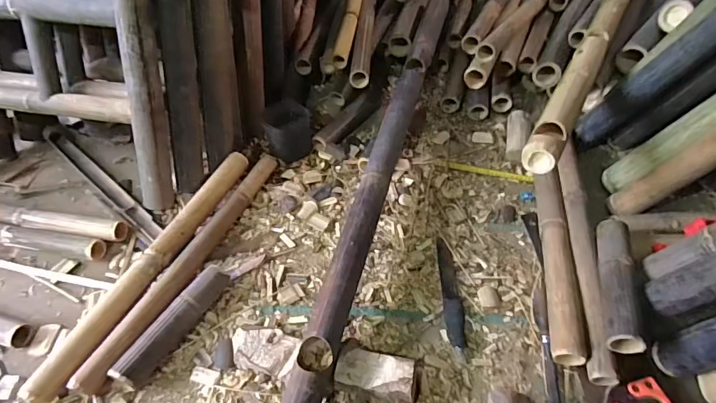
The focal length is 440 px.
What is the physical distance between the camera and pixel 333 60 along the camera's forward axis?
3.931 feet

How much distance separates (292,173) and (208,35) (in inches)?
14.90

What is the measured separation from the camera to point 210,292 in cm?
88.6

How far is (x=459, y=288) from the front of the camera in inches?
34.96

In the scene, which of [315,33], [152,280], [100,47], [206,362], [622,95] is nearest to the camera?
[206,362]

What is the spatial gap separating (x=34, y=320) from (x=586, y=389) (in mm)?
1065

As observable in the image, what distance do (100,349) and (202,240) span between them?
29.0cm

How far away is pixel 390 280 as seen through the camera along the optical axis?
917 millimetres

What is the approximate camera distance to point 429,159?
1.14 metres

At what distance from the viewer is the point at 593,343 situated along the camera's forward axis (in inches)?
29.12

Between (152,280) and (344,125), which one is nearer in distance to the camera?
(152,280)

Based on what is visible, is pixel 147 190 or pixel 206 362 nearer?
pixel 206 362

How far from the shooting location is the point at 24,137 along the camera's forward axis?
128.8cm

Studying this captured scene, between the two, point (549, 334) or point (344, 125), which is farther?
point (344, 125)

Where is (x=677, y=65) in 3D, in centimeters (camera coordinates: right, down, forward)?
(63.8, -27.2, 88.3)

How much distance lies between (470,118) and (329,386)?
0.85 meters

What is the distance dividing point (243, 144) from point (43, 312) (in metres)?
0.60

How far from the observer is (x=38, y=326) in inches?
34.34

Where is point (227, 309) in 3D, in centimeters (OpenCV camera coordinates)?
(-26.5, 21.9, 88.4)

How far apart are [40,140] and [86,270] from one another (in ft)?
1.93

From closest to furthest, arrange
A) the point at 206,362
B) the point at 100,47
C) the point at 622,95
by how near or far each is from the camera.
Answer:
the point at 206,362 < the point at 622,95 < the point at 100,47

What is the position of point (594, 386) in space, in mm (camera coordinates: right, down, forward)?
(398, 312, 735)

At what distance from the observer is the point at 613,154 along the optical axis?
112.0cm
